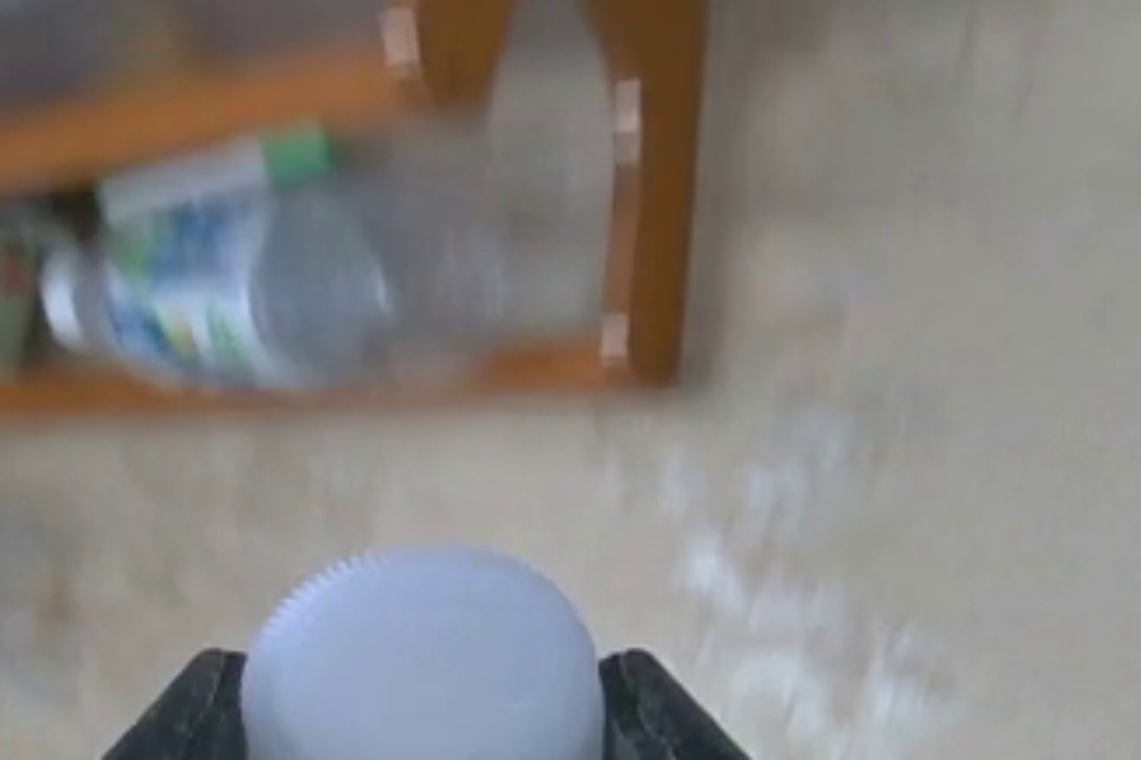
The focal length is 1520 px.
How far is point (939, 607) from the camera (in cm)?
45.8
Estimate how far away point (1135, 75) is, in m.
0.457
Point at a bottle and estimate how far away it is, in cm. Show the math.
Location: (278, 288)
Endpoints: (265, 189), (284, 388)
Span in the image = √((284 - 265)² + (388 - 189)²) = 200 px
True span ≈ 6.8 cm
Depth = focal length · true span / span in the image = 1520 · 6.8 / 200 = 51.7 cm
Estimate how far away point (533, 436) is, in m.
0.546
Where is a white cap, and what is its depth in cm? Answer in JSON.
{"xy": [421, 684], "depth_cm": 12.7}
